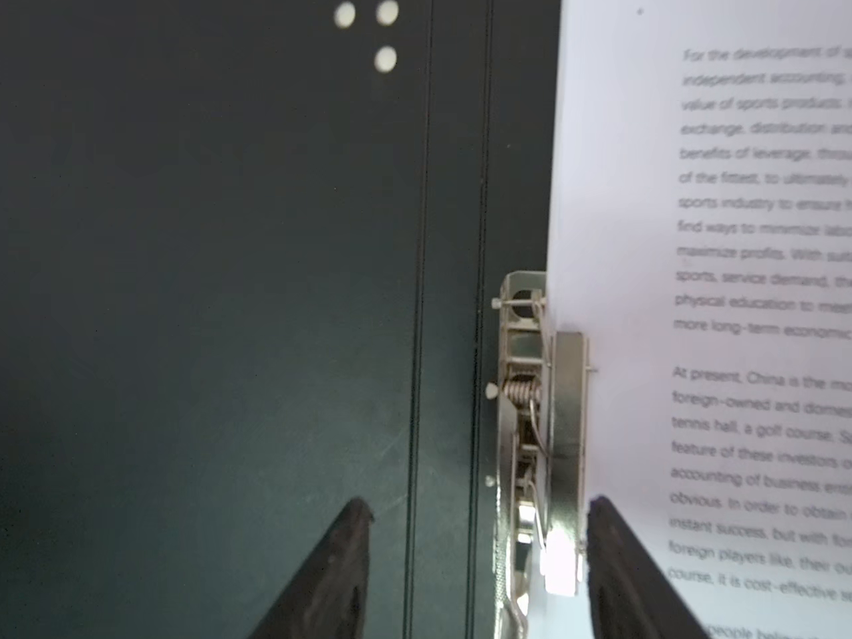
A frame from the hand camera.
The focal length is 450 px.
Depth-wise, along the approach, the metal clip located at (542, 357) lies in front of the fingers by 44 mm.
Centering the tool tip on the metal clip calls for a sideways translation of 21 mm right.
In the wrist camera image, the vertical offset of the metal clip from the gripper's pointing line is 7 mm up.
